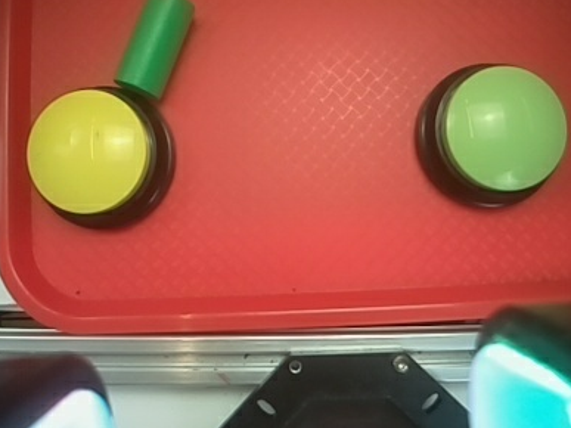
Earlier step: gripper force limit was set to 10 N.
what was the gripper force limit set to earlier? The gripper force limit was set to 10 N.
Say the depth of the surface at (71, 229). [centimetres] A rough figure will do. 32
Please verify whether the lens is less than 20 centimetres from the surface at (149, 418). No
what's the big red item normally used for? It's normally used for carrying or holding food or small items.
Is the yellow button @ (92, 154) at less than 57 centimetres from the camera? Yes
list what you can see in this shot A red tray, a yellow dome button and a light green dome button on black bases, a green cylinder, a metal rail, a black bracket and blurry gripper fingertips at the bottom corners.
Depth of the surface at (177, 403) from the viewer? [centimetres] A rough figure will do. 31
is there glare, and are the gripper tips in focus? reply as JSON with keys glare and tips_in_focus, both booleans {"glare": true, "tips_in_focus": false}
